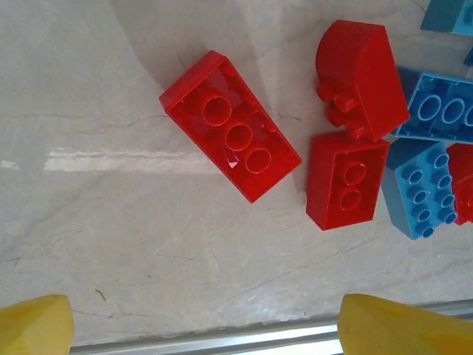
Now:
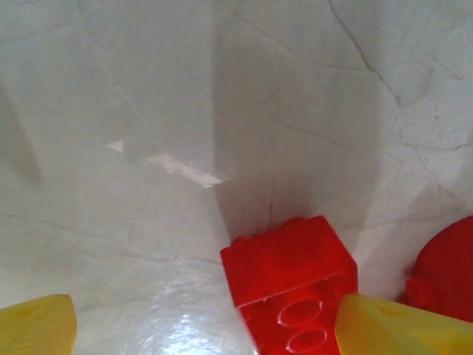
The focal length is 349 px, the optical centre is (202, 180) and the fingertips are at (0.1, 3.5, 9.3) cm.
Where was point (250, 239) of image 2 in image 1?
[175, 84]
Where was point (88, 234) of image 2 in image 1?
[77, 116]
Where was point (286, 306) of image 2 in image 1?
[204, 106]
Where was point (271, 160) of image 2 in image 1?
[163, 26]
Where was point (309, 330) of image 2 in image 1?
[232, 125]
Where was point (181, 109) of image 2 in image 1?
[92, 10]
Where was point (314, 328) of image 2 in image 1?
[235, 123]
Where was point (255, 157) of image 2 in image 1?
[151, 27]
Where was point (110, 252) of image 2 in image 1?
[96, 127]
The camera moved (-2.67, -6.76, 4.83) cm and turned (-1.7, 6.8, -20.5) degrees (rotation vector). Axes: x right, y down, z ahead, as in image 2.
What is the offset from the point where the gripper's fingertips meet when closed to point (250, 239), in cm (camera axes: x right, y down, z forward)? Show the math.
In image 1: (175, 84)
Lens distortion: small
Without the rotation = (175, 84) rotated by (1.7, -6.8, 20.5) degrees = (171, 61)
Shift in y = 61 - 239 = -178 px
Pixels from centre = 61 - 180 = -119 px
Depth = (focal length * move down - pixels from centre * move ahead) / shift = (349 * (-6.76) - (-119) * 4.83) / (-178) = (-2359.24 - (-574.77)) / (-178) = -1784.47 / (-178) = 10.0 cm
Right of the camera = (x - centre x) * depth / focal length = (250 - 202) * 10.0 / 349 = 1.4 cm
Down from the camera = (y - centre y) * depth / focal length = (239 - 180) * 10.0 / 349 = 1.7 cm
From the fingertips = (right, down, depth) - fingertips = (1.4, 1.7, 10.0) - (0.1, 3.5, 9.3) = (1.3, -1.8, 0.7) cm
Would closing now pinch that exact spot? maybe
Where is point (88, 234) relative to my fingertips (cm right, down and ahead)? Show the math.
In image 1: (77, 116)
Lens distortion: small
Without the rotation = (77, 116) rotated by (1.7, -6.8, 20.5) degrees = (62, 53)
Shift in y = 53 - 234 = -181 px
Pixels from centre = 53 - 180 = -127 px
Depth = (focal length * move down - pixels from centre * move ahead) / shift = (349 * (-6.76) - (-127) * 4.83) / (-181) = (-2359.24 - (-613.41)) / (-181) = -1745.83 / (-181) = 9.6 cm
Right of the camera = (x - centre x) * depth / focal length = (88 - 202) * 9.6 / 349 = -3.1 cm
Down from the camera = (y - centre y) * depth / focal length = (234 - 180) * 9.6 / 349 = 1.5 cm
From the fingertips = (right, down, depth) - fingertips = (-3.1, 1.5, 9.6) - (0.1, 3.5, 9.3) = (-3.2, -2.0, 0.3) cm
Would closing now pinch that exact spot? maybe
